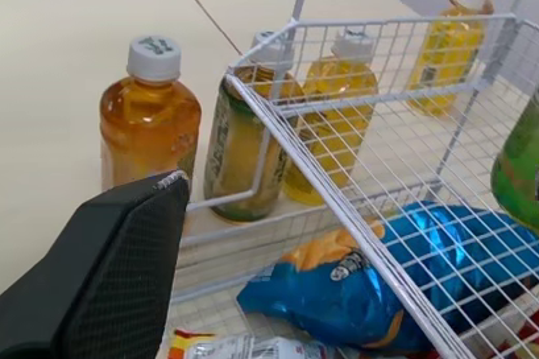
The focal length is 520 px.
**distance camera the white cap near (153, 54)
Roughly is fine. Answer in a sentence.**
Looking through the camera, the white cap near (153, 54) is about 11 inches away.

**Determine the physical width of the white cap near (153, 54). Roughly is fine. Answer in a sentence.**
To fit around the white cap near (153, 54), the fingers should spread 1 inch.

